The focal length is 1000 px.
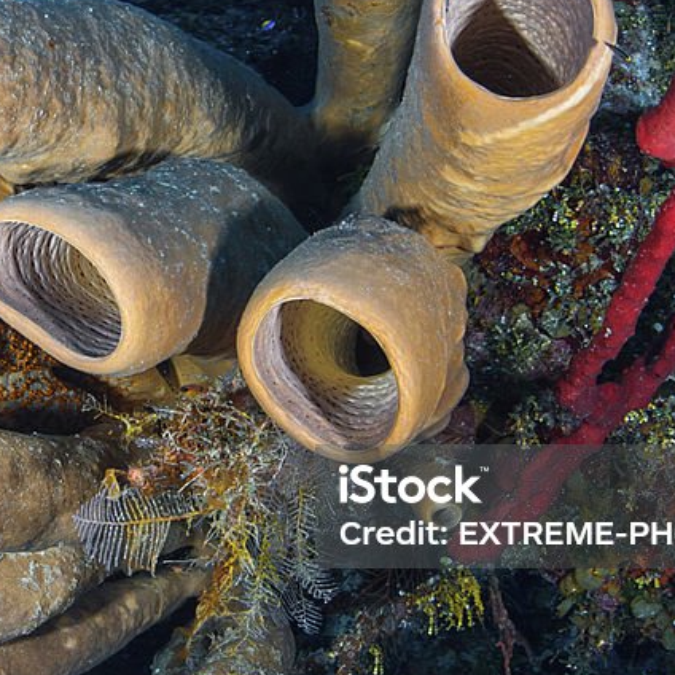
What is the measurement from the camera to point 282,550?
248cm

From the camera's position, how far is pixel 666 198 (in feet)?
7.91

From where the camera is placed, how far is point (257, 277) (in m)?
1.99

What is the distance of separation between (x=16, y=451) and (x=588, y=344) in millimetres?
1360

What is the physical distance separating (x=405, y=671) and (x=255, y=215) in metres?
1.72

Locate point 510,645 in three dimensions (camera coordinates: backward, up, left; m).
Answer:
(-2.92, -0.81, -0.44)

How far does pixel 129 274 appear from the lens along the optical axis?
157 cm

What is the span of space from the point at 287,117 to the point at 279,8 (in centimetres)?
84

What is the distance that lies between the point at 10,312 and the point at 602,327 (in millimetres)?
1440

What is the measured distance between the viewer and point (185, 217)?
1798 mm

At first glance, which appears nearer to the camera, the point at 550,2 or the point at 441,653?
the point at 550,2

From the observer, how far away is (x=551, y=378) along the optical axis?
2.60 meters

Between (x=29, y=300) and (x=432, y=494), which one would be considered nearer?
(x=29, y=300)

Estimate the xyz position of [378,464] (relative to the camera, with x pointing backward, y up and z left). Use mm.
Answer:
(-2544, -301, -86)

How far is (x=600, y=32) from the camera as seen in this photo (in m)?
1.54

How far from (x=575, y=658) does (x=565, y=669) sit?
0.08 meters

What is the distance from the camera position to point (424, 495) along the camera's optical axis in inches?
101

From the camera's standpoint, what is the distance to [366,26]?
2394 mm

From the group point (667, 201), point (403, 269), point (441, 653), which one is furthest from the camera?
point (441, 653)

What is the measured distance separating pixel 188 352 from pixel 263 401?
0.54 metres

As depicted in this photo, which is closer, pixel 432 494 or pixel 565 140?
pixel 565 140

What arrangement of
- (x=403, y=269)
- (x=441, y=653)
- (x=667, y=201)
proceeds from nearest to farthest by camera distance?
(x=403, y=269) → (x=667, y=201) → (x=441, y=653)

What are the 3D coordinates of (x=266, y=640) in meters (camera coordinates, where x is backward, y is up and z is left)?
(-2.58, -0.74, 0.19)
